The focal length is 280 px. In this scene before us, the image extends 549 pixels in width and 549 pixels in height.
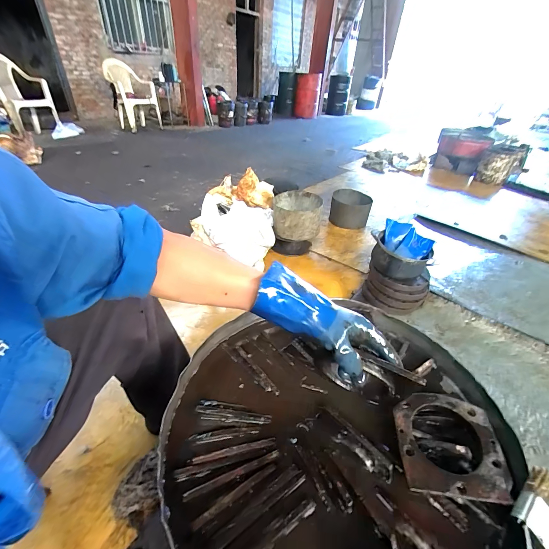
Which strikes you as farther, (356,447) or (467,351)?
(467,351)

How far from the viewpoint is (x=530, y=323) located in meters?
1.235

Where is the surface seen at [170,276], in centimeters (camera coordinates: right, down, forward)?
(-13.9, 0.3, 37.2)

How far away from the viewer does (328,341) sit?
0.387 m

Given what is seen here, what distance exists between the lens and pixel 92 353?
1.682ft

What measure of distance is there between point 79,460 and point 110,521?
0.630ft

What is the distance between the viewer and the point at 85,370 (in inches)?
19.82

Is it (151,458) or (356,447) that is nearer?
(356,447)

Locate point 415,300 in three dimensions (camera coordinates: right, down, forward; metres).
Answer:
(0.610, 0.113, 1.205)

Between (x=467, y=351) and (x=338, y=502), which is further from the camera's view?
(x=467, y=351)

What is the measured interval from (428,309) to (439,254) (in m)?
0.633

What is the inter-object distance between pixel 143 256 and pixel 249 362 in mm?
351

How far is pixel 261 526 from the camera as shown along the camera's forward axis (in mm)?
389

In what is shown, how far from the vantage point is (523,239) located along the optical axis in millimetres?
1892

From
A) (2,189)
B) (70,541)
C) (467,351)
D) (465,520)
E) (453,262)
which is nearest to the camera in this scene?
(2,189)

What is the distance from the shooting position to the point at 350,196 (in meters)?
1.985

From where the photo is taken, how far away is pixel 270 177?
282.1cm

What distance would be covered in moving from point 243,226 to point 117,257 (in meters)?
1.259

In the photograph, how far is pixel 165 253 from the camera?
14.27 inches

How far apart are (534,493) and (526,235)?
7.513 feet

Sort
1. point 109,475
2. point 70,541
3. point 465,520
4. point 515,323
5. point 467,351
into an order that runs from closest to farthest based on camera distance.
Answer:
point 465,520 < point 70,541 < point 109,475 < point 467,351 < point 515,323

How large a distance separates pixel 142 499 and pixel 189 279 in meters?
0.660

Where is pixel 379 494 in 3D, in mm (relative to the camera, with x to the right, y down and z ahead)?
(161, 337, 425)
